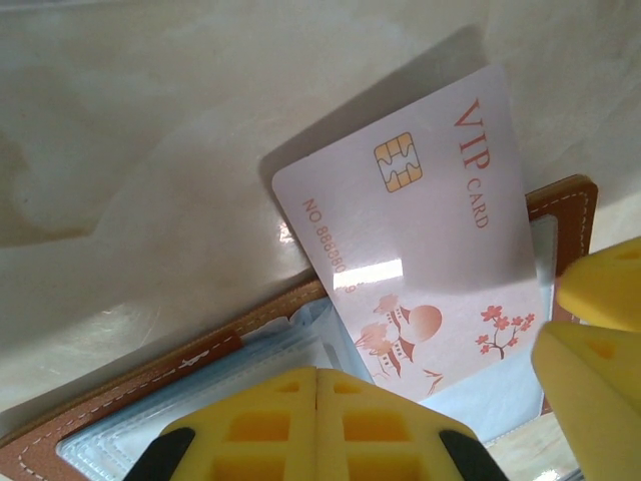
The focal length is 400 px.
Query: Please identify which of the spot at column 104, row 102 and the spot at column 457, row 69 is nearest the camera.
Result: spot at column 104, row 102
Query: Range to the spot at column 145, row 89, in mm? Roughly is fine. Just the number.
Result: 67
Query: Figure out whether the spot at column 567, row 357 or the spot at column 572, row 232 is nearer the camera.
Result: spot at column 567, row 357
